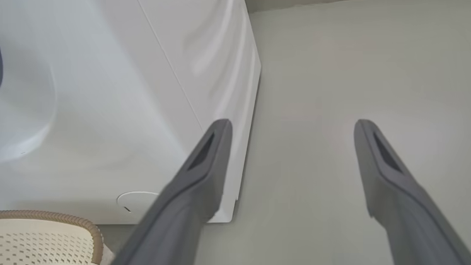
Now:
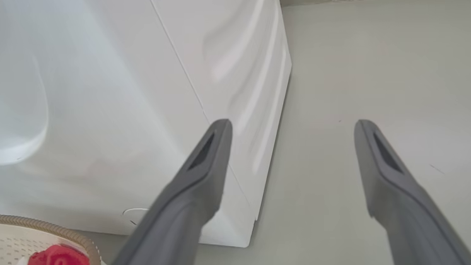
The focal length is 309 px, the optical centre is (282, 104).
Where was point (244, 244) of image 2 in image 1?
[227, 220]
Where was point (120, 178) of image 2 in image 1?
[117, 163]
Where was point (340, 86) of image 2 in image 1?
[306, 81]
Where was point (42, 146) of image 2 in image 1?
[44, 141]
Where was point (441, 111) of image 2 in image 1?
[392, 97]
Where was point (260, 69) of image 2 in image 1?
[232, 67]
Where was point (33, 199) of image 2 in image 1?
[31, 195]
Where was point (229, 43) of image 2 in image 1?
[205, 44]
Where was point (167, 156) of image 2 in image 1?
[159, 137]
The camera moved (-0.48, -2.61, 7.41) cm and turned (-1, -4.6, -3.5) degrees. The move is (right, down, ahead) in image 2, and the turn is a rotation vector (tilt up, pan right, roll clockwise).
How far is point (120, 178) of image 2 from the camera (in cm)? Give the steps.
Same point in image 1: (117, 163)
Lens distortion: small
Without the rotation = (117, 163) rotated by (1, 4.6, 3.5) degrees = (145, 146)
Shift in y = 146 - 178 = -32 px
Pixels from centre = 146 - 104 = 42 px
Depth = (focal length · move down - pixels from centre · move ahead) / shift = (309 · (-2.61) - 42 · 7.41) / (-32) = (-806.49 - 311.22) / (-32) = -1117.71 / (-32) = 34.9 cm
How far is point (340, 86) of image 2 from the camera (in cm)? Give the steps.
Same point in image 1: (306, 81)
Lens distortion: small
Without the rotation = (306, 81) rotated by (1, 4.6, 3.5) degrees = (333, 78)
Shift in y = 78 - 86 = -8 px, too small to triangulate
Depth ≈ 72.3 cm
